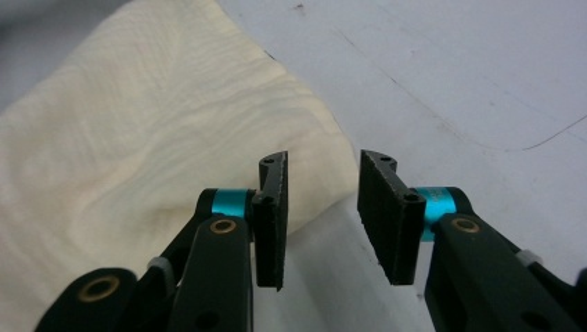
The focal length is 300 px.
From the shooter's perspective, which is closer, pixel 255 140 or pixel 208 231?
pixel 208 231

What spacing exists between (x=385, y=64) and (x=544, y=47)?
82mm

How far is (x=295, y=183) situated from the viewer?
0.133 meters

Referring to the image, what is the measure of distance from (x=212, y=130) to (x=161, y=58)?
7.9 cm

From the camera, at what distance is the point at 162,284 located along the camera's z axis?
0.202 ft

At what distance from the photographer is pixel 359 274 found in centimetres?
12.1

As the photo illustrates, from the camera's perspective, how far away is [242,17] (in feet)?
0.709

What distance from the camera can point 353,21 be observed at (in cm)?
19.4

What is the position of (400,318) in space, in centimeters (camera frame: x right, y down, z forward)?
(4.0, 5.7, 11.1)

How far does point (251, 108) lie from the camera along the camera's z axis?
169mm

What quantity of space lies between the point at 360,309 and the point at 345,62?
0.132 meters

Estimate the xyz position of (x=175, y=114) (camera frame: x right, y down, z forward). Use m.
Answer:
(-0.070, -0.031, 0.178)

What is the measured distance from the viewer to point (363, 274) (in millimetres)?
120

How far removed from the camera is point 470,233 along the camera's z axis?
6.5 centimetres

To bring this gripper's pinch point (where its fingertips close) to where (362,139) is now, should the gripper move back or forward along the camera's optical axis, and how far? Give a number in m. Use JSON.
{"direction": "forward", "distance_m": 0.038}

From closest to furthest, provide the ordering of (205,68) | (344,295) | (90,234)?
(344,295)
(90,234)
(205,68)

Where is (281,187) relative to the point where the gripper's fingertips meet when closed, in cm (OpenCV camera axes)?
(-1.2, -0.1, -3.0)

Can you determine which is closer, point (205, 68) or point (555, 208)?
point (555, 208)

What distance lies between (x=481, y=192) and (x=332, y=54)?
0.111 m

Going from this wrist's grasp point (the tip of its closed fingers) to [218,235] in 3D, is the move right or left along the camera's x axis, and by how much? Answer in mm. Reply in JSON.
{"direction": "left", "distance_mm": 25}

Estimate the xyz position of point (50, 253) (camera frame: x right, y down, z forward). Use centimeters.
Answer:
(-11.2, 4.1, 13.8)

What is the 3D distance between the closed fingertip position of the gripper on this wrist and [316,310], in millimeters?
50

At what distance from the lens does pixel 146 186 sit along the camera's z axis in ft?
0.480

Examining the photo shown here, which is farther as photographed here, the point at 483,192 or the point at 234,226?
the point at 483,192

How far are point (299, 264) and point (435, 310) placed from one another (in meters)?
0.065

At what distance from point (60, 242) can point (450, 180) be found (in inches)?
7.15

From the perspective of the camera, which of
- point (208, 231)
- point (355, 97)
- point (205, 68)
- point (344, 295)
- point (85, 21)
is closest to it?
point (208, 231)
